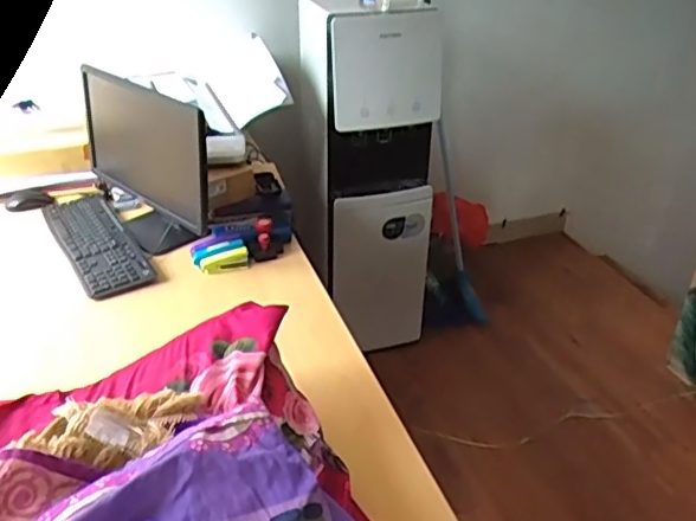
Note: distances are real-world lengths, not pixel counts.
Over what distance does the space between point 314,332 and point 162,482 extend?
0.591 m

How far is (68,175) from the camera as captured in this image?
1760 mm

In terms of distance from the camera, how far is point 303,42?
7.372ft

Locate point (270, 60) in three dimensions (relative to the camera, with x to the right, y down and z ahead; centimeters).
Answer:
(-23.2, -59.7, 200.5)

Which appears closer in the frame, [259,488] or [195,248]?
[259,488]

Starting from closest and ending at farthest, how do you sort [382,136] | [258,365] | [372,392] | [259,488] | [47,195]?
[259,488], [258,365], [372,392], [47,195], [382,136]

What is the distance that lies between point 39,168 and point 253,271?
776 mm

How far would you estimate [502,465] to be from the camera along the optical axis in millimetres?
1917

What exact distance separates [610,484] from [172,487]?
1540 millimetres

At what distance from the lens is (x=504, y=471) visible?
6.229 feet

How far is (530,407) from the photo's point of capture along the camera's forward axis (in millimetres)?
2124

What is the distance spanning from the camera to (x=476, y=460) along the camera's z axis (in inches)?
76.03

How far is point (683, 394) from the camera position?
7.120ft

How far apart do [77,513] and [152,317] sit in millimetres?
684

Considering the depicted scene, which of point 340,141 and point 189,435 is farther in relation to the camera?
point 340,141

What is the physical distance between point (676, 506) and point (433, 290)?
1082mm

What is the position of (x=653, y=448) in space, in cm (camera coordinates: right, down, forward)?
(90.1, 55.3, 197.2)

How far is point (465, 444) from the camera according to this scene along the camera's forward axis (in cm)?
198.9

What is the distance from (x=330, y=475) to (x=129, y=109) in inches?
39.56

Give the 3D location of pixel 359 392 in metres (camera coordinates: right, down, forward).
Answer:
(0.019, 0.221, 1.121)

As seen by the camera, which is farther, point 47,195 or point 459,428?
point 459,428

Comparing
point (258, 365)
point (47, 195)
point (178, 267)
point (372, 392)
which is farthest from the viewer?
point (47, 195)

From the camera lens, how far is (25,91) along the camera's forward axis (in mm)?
2134
